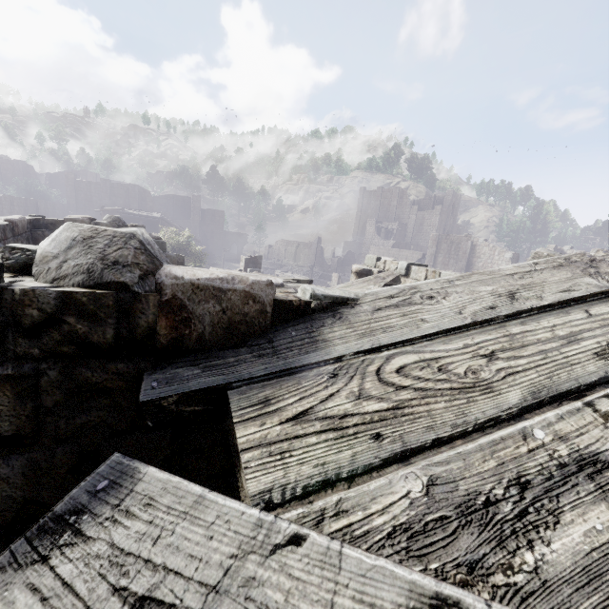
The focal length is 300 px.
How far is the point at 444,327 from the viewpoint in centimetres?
184

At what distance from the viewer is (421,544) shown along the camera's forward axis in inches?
35.3

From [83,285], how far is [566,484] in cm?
209

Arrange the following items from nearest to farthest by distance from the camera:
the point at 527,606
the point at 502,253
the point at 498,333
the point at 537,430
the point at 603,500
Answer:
the point at 527,606
the point at 603,500
the point at 537,430
the point at 498,333
the point at 502,253

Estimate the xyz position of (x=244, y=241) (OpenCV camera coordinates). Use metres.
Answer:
(-14.66, -15.35, 73.88)

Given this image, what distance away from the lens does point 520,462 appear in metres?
1.13

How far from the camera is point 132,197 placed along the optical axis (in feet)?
172

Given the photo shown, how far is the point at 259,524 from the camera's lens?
2.82ft

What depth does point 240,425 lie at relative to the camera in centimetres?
124

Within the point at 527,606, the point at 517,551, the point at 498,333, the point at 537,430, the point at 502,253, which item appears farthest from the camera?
the point at 502,253

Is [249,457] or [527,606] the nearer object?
[527,606]

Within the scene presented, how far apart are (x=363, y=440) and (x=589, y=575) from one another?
69 centimetres

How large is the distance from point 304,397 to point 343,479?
0.39 metres

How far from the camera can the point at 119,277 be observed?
1422 millimetres

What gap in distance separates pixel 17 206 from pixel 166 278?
50.6 m

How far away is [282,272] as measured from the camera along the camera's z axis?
38500 mm

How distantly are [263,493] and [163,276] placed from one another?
1050 millimetres

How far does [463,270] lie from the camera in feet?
124

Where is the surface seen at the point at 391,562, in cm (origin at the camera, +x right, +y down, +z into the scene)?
(22, 64, 76)

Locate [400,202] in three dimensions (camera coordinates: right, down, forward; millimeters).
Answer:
(21454, -22949, 68312)

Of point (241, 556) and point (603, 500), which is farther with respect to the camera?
point (603, 500)

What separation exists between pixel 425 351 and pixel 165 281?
4.65 feet
